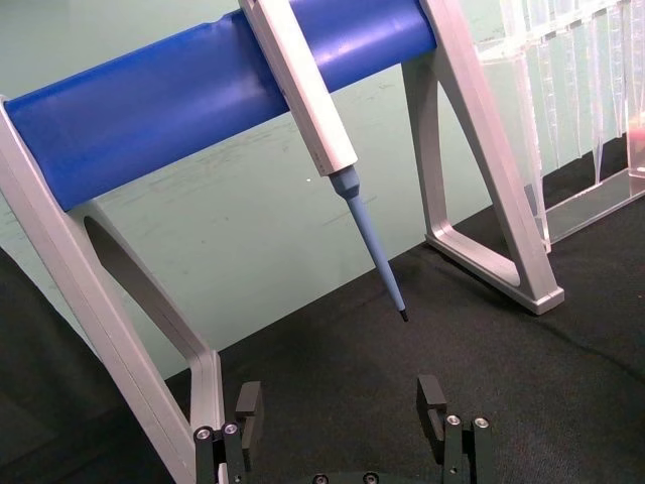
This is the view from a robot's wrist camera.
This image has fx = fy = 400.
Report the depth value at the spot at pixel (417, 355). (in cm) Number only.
31.0
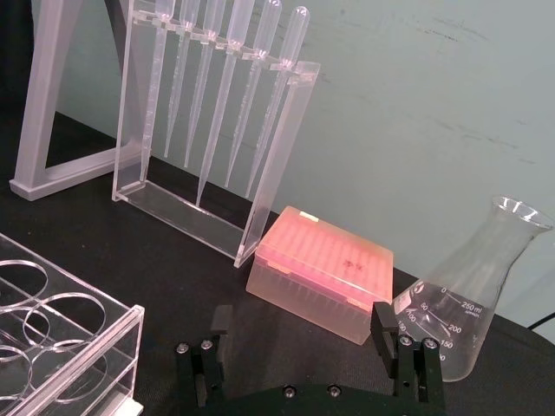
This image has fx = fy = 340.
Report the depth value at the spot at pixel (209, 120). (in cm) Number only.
72.5
